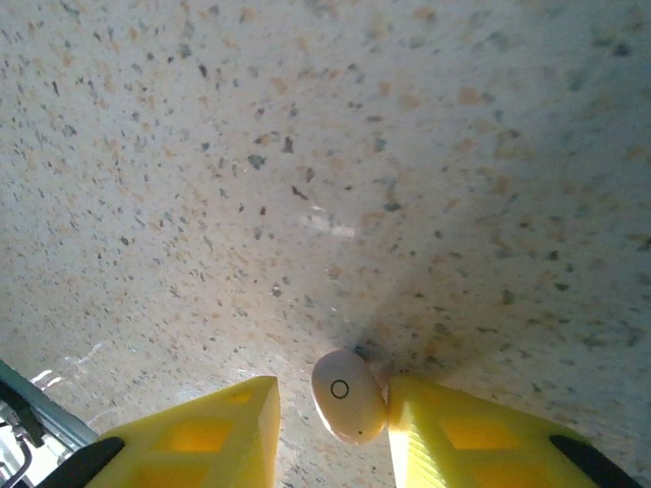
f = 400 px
**Find the left/right offset of the whitish earbud seen at (348, 394) relative to the tips of the gripper.**
Best guess: 3 mm to the right.

**How far into the scene is the whitish earbud seen at (348, 394), counting from the camera?**
The whitish earbud seen at (348, 394) sits about 90 mm away.

